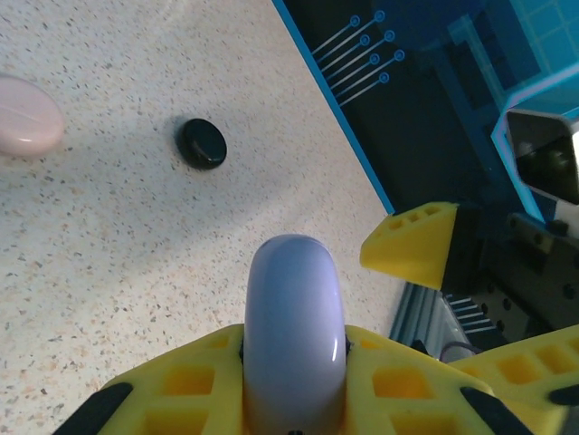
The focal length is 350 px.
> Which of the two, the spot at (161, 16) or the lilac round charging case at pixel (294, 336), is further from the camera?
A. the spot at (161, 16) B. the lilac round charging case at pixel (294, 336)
A
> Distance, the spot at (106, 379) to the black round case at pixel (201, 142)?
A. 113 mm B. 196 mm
B
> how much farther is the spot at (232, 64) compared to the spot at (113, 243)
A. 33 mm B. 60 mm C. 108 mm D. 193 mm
D
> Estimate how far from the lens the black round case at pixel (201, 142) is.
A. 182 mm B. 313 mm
B
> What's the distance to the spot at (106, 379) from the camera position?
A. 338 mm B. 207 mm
B
